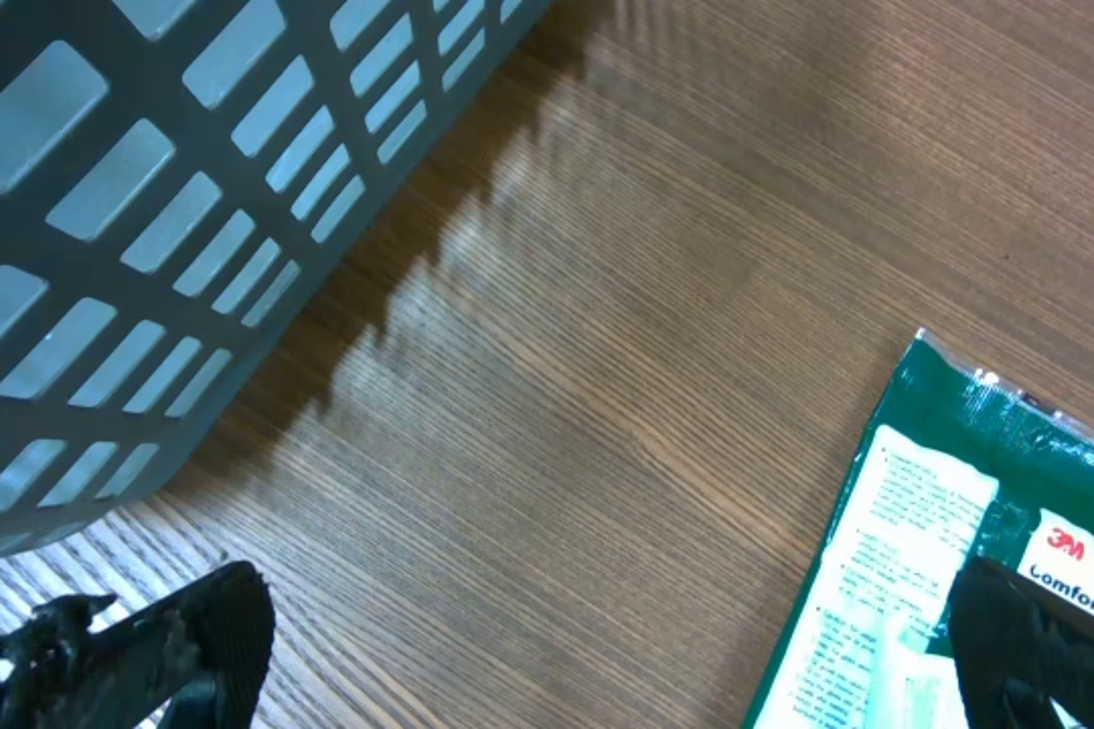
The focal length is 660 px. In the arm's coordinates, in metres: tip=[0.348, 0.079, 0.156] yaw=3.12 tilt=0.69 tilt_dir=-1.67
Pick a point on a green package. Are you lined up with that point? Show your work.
Green package: pixel (985, 476)
Where the gripper would land if it went straight down: (582, 547)
Offset right in the picture ≈ 0.161 m
Offset up in the picture ≈ 0.028 m
Picture right, in the arm's axes = (cos(yaw), sin(yaw)) = (cos(3.12), sin(3.12)) = (-1.000, 0.022)
Picture up, in the arm's axes = (-sin(yaw), cos(yaw)) = (-0.022, -1.000)
Move = offset right × picture right + offset up × picture up = 0.161 × (-1.000, 0.022) + 0.028 × (-0.022, -1.000) = (-0.162, -0.024) m
New position = tip + move = (0.348, 0.079) + (-0.162, -0.024) = (0.186, 0.055) m
Distance to move = √((-0.162)² + (-0.024)²) = 0.164 m
Lined up (within 0.02 m)? 0.164 ≥ 0.02, so no
